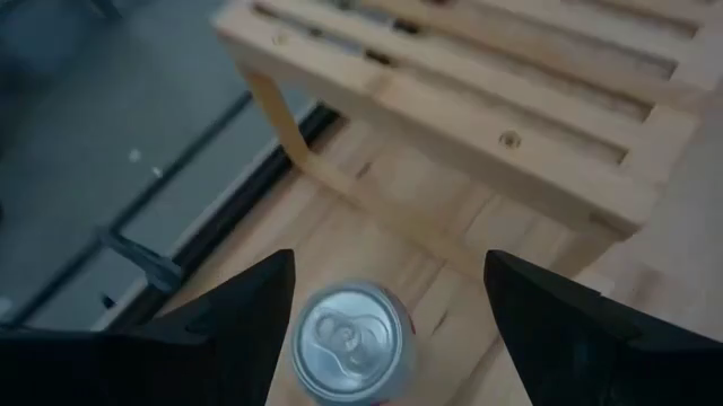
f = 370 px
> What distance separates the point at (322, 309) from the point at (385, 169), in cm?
I get 20cm.
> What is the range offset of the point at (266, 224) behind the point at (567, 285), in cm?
by 26cm
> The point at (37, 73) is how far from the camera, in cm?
I'd estimate 191cm.
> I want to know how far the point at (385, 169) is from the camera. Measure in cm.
Depth: 35cm.
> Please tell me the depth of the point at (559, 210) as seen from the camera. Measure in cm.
I'd estimate 15cm.
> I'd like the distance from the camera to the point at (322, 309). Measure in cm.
17cm from the camera.
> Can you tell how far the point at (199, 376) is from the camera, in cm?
5cm from the camera.
